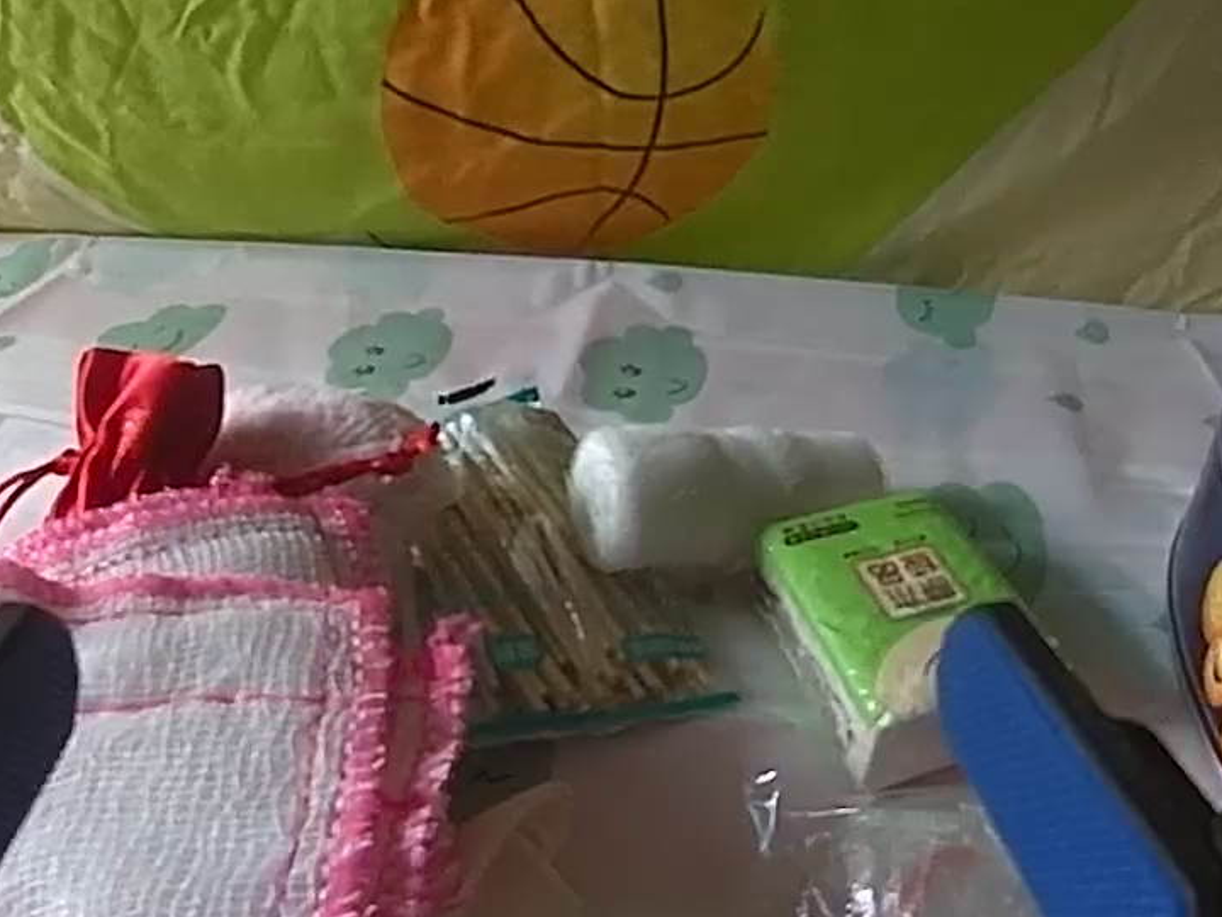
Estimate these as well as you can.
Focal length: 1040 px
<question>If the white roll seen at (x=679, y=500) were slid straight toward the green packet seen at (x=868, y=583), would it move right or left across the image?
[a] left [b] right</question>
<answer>[b] right</answer>
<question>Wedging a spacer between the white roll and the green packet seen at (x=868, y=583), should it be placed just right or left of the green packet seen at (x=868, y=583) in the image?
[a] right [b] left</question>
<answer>[b] left</answer>
